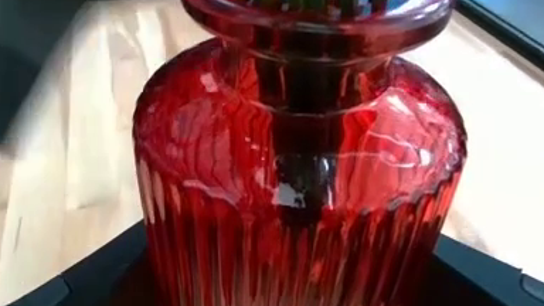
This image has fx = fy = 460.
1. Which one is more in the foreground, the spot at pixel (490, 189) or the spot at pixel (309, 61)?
spot at pixel (309, 61)
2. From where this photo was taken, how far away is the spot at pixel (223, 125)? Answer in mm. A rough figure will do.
69
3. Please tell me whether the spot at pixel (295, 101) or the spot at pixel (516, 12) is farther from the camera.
spot at pixel (516, 12)
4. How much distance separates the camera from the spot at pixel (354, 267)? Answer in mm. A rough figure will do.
70
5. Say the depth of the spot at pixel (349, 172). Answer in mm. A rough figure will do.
67
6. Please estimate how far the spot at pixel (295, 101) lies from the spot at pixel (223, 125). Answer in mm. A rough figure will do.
11
